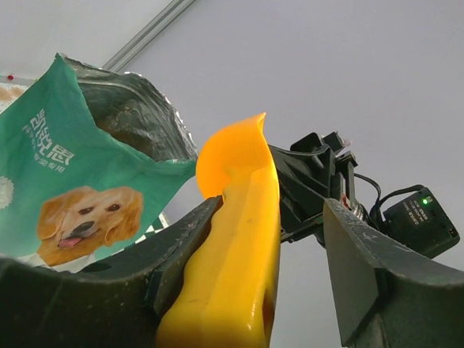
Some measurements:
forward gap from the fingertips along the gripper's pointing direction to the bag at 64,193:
4 inches
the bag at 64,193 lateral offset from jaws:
8 inches to the left
